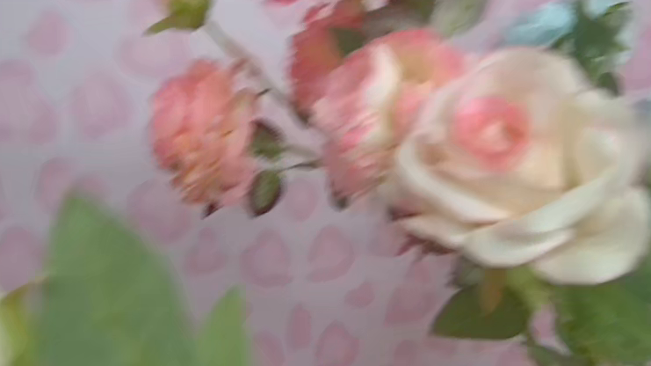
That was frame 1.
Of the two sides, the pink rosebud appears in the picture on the left.
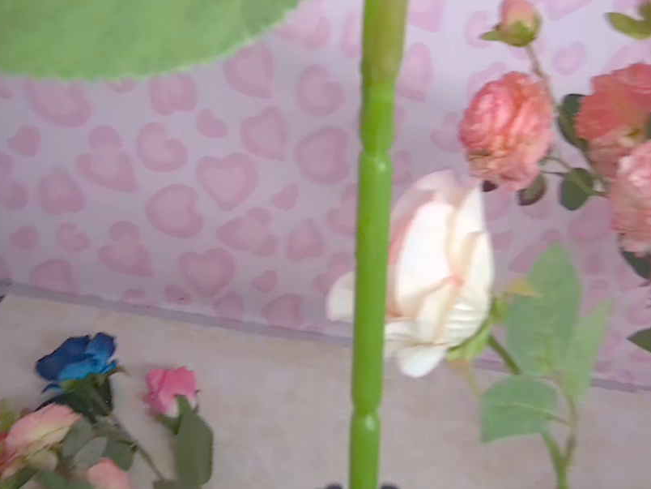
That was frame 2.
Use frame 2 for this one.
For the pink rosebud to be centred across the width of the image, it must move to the left.
